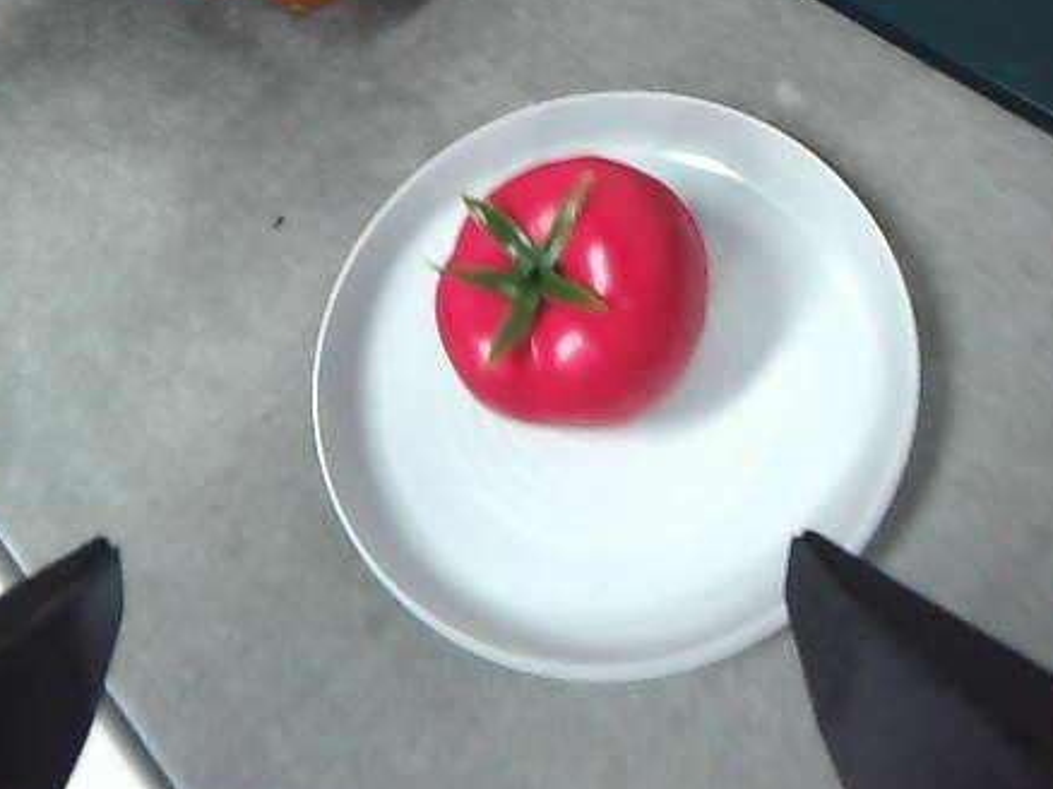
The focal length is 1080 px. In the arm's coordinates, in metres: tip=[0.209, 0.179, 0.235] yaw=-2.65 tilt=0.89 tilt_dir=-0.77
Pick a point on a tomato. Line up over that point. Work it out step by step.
Tomato: pixel (573, 289)
Where the gripper would land: (707, 739)
Error right in the picture ≈ -0.015 m
Error up in the picture ≈ 0.105 m
Picture right, in the arm's axes = (cos(yaw), sin(yaw)) = (cos(-2.65), sin(-2.65)) = (-0.882, -0.472)
Picture up, in the arm's axes = (-sin(yaw), cos(yaw)) = (0.472, -0.882)
Move = error right × picture right + error up × picture up = -0.015 × (-0.882, -0.472) + 0.105 × (0.472, -0.882) = (0.063, -0.086) m
New position = tip + move = (0.209, 0.179) + (0.063, -0.086) = (0.272, 0.093) m
Distance to move = √(0.063² + (-0.086)²) = 0.107 m
Lined up to begin with (within 0.02 m)? 0.107 ≥ 0.02, so no
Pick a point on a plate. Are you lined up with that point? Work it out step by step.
Plate: pixel (772, 506)
Where the gripper would land: (707, 739)
Error right in the picture ≈ 0.026 m
Error up in the picture ≈ 0.062 m
Picture right, in the arm's axes = (cos(yaw), sin(yaw)) = (cos(-2.65), sin(-2.65)) = (-0.882, -0.472)
Picture up, in the arm's axes = (-sin(yaw), cos(yaw)) = (0.472, -0.882)
Move = error right × picture right + error up × picture up = 0.026 × (-0.882, -0.472) + 0.062 × (0.472, -0.882) = (0.006, -0.067) m
New position = tip + move = (0.209, 0.179) + (0.006, -0.067) = (0.215, 0.112) m
Distance to move = √(0.006² + (-0.067)²) = 0.067 m
Lined up (within 0.02 m)? 0.067 ≥ 0.02, so no
